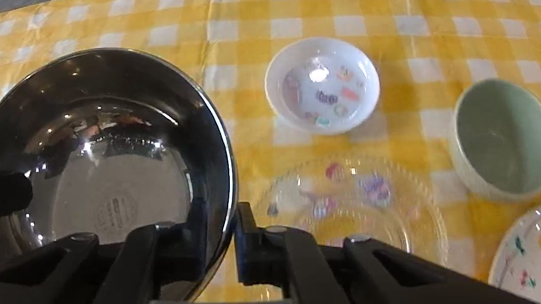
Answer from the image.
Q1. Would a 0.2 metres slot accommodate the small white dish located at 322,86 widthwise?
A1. Yes.

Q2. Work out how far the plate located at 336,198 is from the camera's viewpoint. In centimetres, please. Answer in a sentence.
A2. The camera is separated from the plate located at 336,198 by 27.3 centimetres.

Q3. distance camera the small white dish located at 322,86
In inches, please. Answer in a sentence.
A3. From the viewpoint of this photo, the small white dish located at 322,86 is 12.8 inches away.

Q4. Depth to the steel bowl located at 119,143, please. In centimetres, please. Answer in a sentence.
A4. The distance between the lens and the steel bowl located at 119,143 is 16.2 centimetres.

